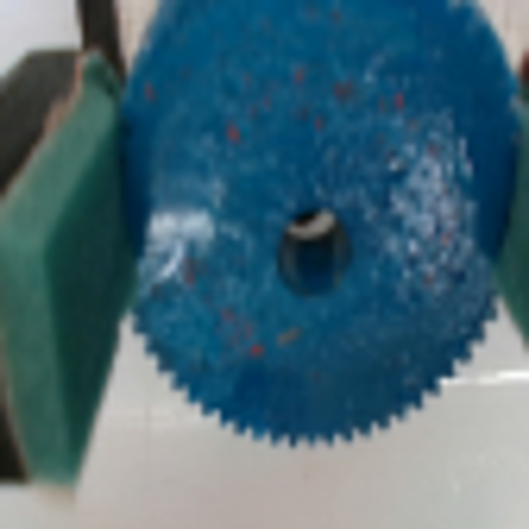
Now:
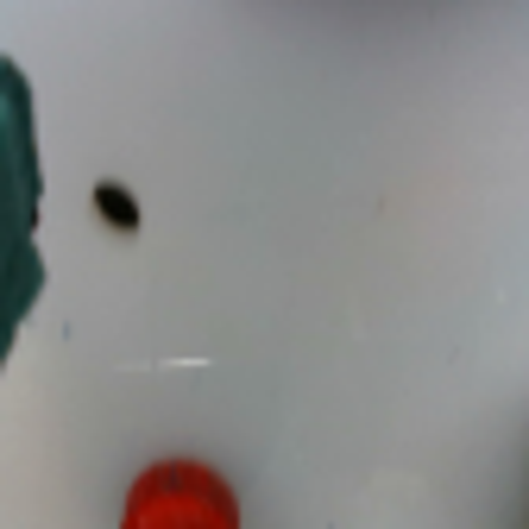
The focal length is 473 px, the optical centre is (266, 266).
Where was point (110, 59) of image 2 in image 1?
out of view
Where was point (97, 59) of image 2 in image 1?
out of view
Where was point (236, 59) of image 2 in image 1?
out of view
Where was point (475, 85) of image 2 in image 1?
out of view
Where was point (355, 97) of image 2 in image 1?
out of view
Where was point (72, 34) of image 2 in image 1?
out of view
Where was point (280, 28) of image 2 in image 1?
out of view
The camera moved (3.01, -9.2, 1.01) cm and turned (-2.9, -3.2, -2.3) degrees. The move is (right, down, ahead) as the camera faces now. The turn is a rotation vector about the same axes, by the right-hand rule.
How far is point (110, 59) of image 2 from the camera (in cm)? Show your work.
In image 1: out of view, so can't triangulate
Depth by eye ≈ 25.9 cm
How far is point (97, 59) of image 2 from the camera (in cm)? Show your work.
In image 1: out of view, so can't triangulate
Depth by eye ≈ 26.0 cm
